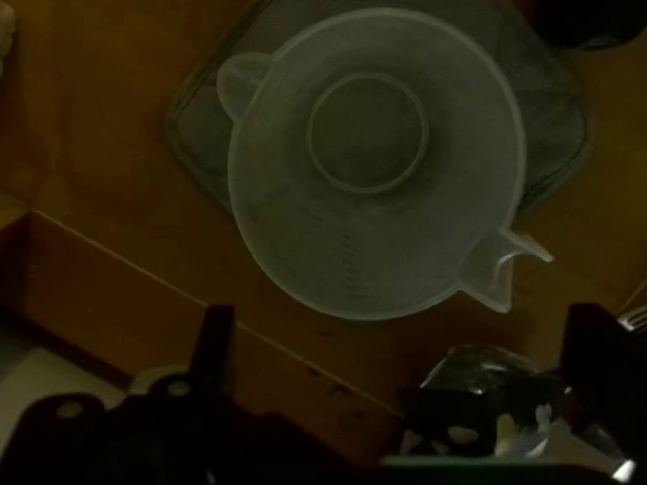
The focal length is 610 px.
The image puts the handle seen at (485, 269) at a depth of 305mm.
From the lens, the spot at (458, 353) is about 422mm away.
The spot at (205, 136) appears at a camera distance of 390mm.
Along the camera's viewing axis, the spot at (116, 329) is 442mm out.
